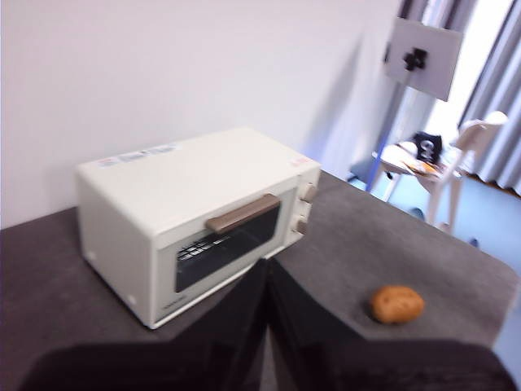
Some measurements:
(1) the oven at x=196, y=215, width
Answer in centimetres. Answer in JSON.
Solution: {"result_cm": 26.9}
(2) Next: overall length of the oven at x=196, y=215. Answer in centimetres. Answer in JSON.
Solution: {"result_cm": 40.3}
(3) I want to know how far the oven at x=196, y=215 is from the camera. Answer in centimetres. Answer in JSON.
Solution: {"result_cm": 49.1}
